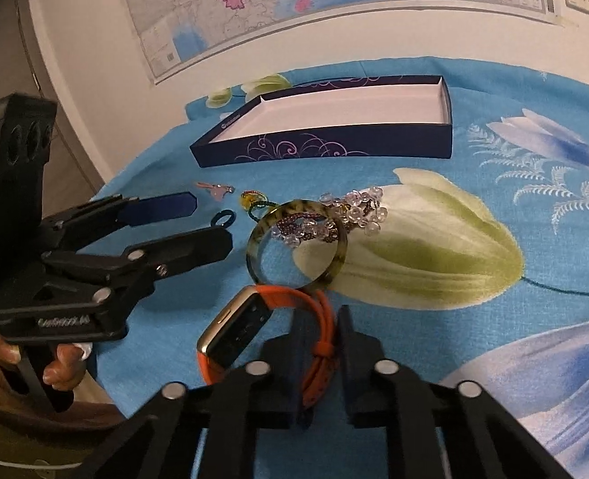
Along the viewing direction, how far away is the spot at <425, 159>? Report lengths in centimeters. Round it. Around 21 cm
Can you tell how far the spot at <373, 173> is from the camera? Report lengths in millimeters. Around 212 mm
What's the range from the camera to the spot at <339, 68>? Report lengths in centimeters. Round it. Around 41 cm
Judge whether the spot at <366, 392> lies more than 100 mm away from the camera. No
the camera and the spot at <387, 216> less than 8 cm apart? No
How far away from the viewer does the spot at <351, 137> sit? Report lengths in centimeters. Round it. Around 23 cm
